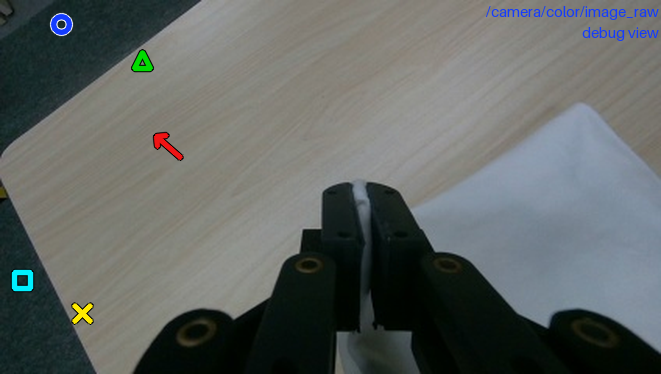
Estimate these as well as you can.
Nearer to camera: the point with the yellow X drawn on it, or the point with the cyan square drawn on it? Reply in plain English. Should be the point with the yellow X drawn on it.
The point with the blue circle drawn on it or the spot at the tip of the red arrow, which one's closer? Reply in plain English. Closer: the spot at the tip of the red arrow
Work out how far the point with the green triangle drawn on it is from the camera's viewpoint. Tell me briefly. Close to 30.2 centimeters.
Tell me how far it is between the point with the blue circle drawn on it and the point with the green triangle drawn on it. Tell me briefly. Roughly 129.0 centimeters.
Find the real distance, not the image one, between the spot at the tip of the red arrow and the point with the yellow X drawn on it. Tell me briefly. Around 15.4 centimeters.
